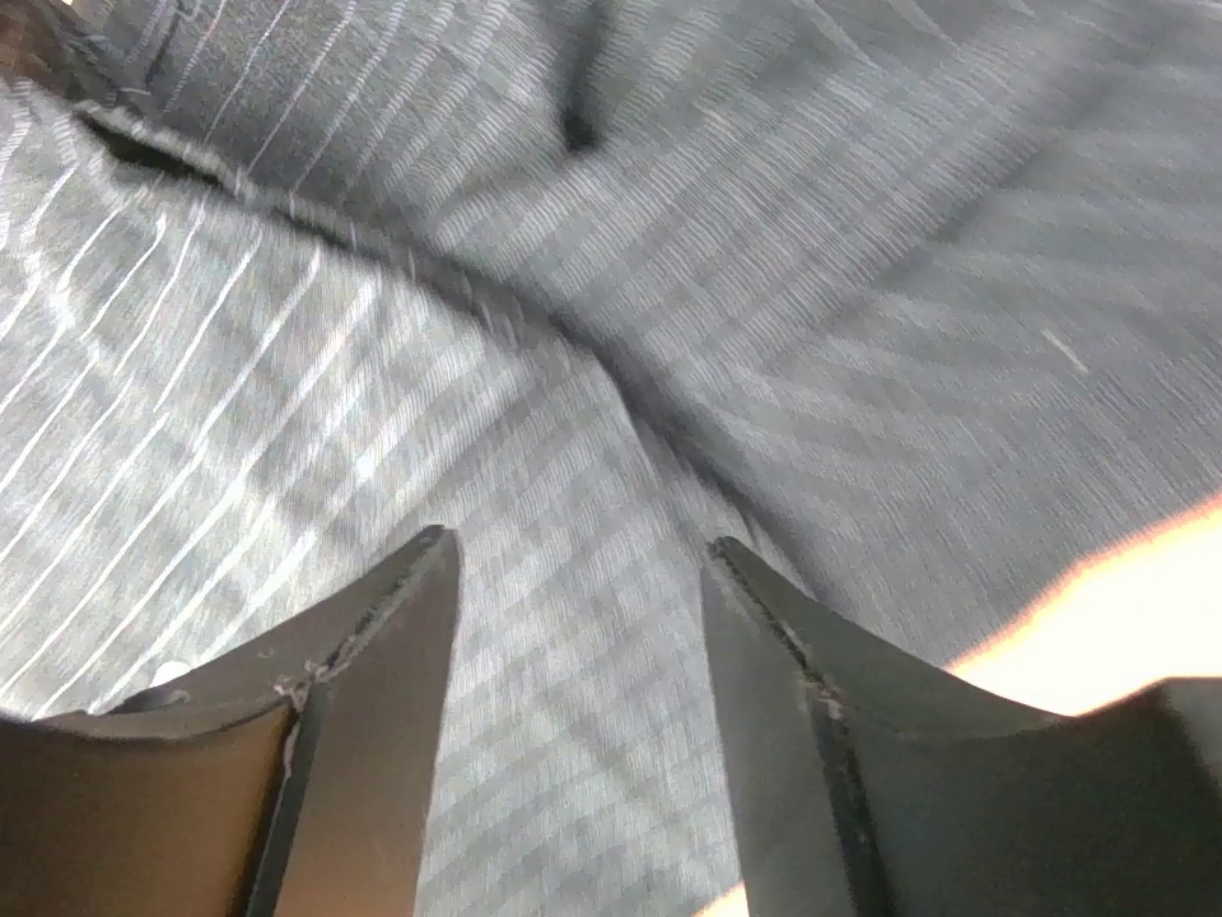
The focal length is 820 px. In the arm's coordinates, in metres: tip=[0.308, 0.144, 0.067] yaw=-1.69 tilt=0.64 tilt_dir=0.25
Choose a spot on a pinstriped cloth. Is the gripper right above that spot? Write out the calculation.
Pinstriped cloth: pixel (872, 284)
Spot straight below the gripper: (625, 484)
Gap right in the image ≈ 0.049 m
Gap up in the image ≈ 0.044 m
Image right, in the arm's axes = (cos(yaw), sin(yaw)) = (cos(-1.69), sin(-1.69)) = (-0.119, -0.993)
Image up, in the arm's axes = (-sin(yaw), cos(yaw)) = (0.993, -0.119)
Move = gap right · image right + gap up · image up = 0.049 · (-0.119, -0.993) + 0.044 · (0.993, -0.119) = (0.038, -0.054) m
New position = tip + move = (0.308, 0.144) + (0.038, -0.054) = (0.346, 0.090) m
Distance to move = √(0.038² + (-0.054)²) = 0.066 m
Lined up (within 0.02 m)? 0.066 ≥ 0.02, so no
